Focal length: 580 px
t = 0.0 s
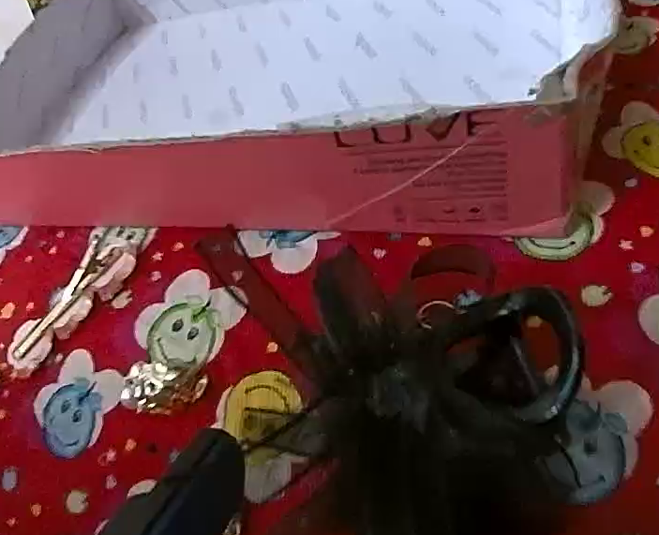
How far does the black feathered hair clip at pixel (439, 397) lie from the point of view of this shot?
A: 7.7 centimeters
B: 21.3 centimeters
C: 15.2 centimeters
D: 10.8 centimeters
D
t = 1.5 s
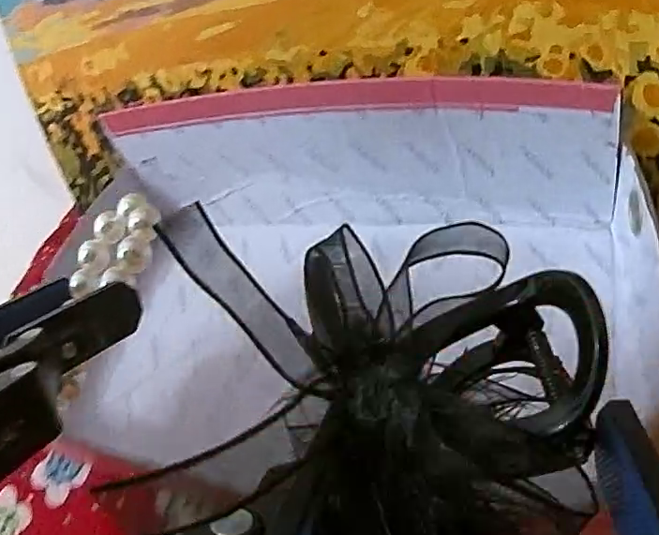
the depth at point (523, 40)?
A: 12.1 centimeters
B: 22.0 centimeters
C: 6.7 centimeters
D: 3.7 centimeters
B
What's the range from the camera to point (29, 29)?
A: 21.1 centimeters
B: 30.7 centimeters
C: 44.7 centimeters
B
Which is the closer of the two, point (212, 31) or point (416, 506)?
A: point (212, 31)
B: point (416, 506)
B
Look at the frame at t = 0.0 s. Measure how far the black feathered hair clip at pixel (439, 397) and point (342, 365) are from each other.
2.2 centimeters
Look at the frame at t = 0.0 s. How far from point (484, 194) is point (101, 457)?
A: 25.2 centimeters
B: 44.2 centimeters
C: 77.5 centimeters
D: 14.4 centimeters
D
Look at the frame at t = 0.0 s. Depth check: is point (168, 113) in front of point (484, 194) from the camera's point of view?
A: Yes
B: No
B
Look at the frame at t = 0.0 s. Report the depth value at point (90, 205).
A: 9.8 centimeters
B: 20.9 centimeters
B
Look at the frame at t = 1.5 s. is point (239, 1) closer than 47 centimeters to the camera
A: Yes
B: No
A
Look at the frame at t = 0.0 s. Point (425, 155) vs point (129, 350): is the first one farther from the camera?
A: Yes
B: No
B
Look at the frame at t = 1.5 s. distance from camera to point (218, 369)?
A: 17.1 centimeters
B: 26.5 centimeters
B
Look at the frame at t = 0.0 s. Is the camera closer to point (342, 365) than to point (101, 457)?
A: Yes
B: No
A
